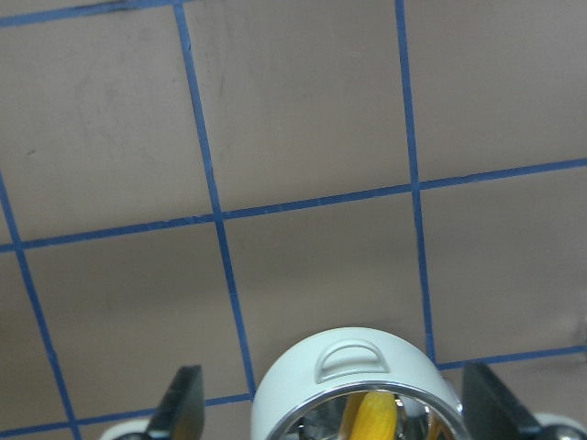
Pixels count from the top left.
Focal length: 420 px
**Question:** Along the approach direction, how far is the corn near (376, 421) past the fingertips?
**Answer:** 0.288 meters

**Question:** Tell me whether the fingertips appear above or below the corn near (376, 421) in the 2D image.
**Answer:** above

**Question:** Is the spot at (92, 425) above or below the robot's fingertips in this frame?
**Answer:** below

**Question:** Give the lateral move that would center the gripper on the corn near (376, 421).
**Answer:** 0.076 meters to the right

